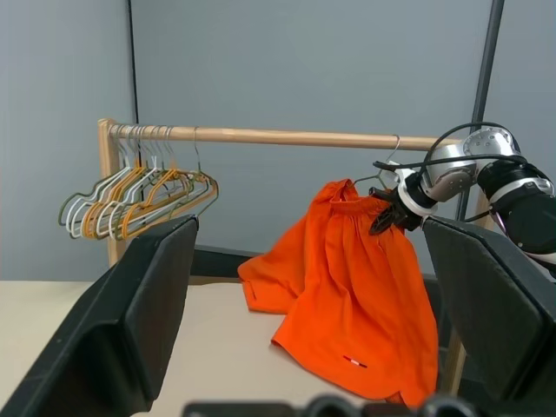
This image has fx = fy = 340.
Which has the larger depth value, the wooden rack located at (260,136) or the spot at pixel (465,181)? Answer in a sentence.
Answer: Of the wooden rack located at (260,136) and the spot at pixel (465,181), the one with the larger depth is the wooden rack located at (260,136).
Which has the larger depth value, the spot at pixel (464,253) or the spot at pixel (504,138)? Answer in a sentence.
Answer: Of the spot at pixel (464,253) and the spot at pixel (504,138), the one with the larger depth is the spot at pixel (504,138).
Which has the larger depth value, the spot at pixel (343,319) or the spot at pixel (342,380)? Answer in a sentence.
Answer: Of the spot at pixel (343,319) and the spot at pixel (342,380), the one with the larger depth is the spot at pixel (343,319).
